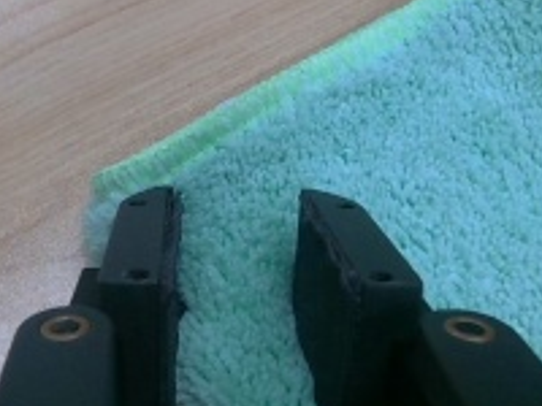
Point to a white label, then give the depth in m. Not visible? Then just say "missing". missing
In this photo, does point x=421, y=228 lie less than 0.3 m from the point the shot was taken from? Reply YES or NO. YES
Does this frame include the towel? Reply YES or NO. YES
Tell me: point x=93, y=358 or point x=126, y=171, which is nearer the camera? point x=93, y=358
